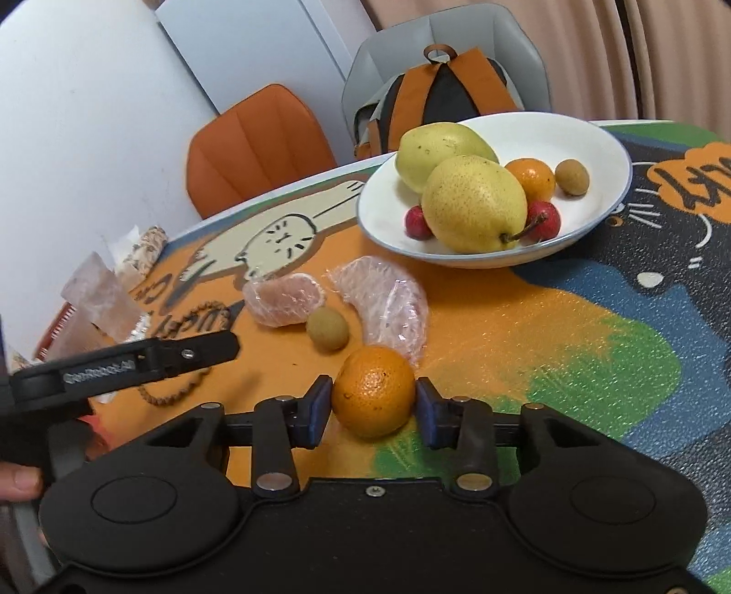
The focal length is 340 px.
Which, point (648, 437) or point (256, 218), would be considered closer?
point (648, 437)

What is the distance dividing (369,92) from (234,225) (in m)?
0.457

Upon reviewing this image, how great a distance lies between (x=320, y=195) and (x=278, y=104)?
0.682 m

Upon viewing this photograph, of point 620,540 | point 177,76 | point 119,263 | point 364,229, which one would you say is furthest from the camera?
point 177,76

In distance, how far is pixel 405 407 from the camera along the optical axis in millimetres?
130

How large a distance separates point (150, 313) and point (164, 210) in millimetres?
621

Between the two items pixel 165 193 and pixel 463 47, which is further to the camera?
pixel 165 193

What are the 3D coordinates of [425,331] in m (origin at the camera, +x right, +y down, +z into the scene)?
(0.027, 0.016, 0.185)

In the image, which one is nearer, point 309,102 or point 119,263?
point 119,263

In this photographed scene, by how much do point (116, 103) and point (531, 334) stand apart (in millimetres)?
1171

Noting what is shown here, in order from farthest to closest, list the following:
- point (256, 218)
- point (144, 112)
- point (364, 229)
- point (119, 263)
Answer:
point (144, 112)
point (119, 263)
point (256, 218)
point (364, 229)

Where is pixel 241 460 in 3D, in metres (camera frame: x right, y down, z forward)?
(-0.079, 0.094, 0.175)

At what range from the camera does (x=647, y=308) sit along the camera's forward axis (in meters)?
0.139

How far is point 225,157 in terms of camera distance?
0.944 metres

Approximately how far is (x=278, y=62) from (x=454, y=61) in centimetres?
60.6

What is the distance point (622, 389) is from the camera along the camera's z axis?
0.403 feet

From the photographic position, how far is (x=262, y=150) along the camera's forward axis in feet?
3.123

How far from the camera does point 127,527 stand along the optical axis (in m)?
0.035

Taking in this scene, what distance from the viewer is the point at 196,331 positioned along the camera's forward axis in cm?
31.5

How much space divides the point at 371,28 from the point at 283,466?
141.2 centimetres

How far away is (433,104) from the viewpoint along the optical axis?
549 millimetres

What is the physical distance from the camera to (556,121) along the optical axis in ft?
0.764

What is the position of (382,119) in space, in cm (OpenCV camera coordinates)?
(1.3, -36.1, 60.8)
